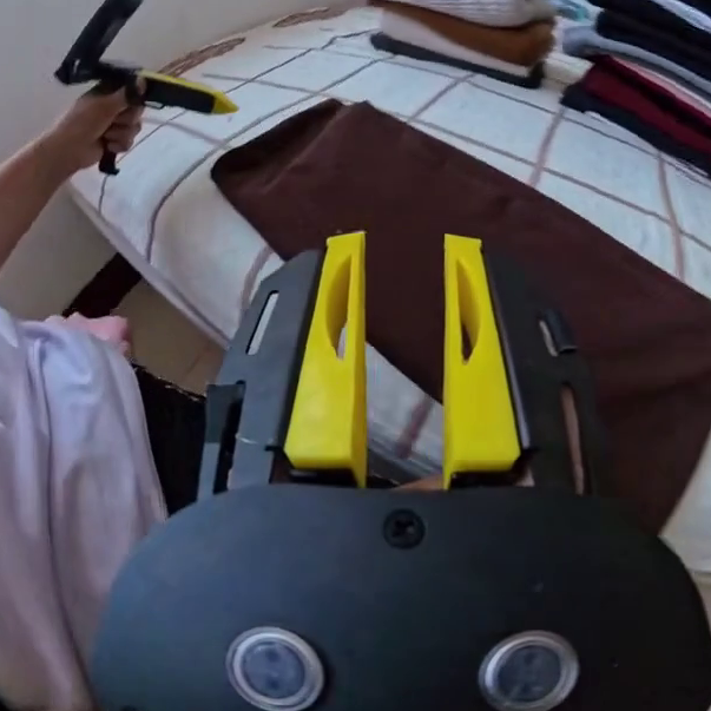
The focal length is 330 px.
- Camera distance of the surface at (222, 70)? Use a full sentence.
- In camera coordinates, the surface at (222, 70) has a depth of 58.8 cm.
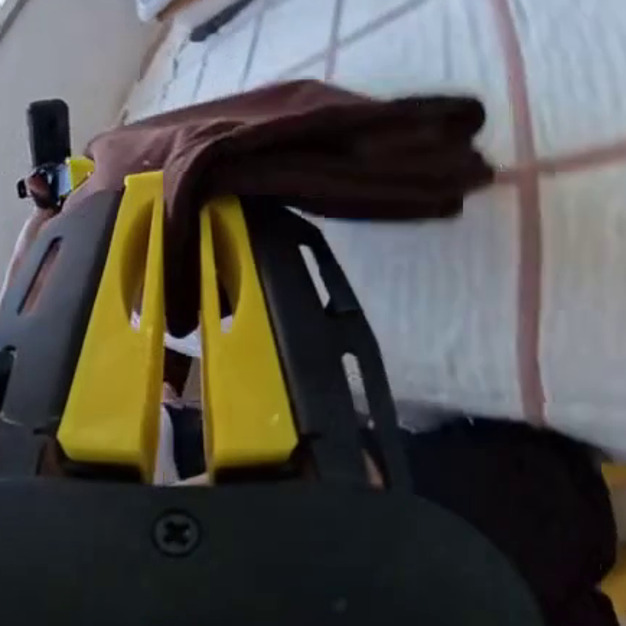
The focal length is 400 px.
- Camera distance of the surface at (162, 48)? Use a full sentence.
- In camera coordinates, the surface at (162, 48) has a depth of 106.9 cm.
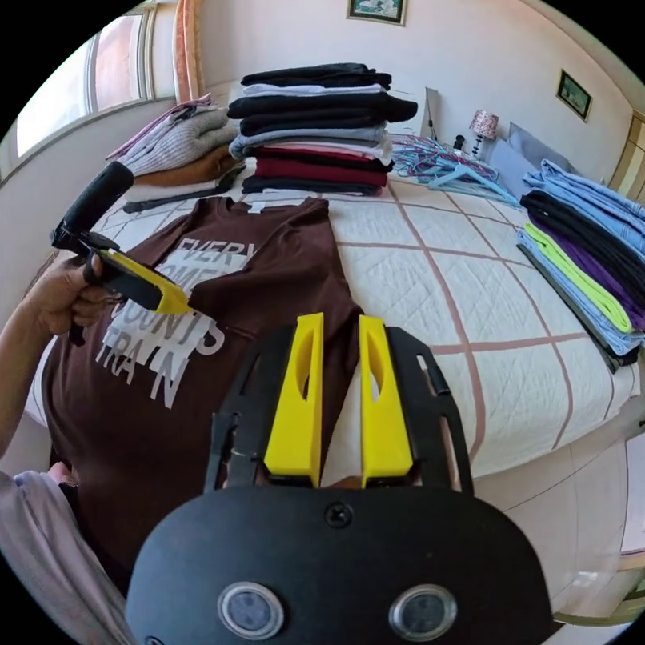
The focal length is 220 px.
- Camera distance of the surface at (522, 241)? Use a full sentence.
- In camera coordinates, the surface at (522, 241) has a depth of 44.0 cm.
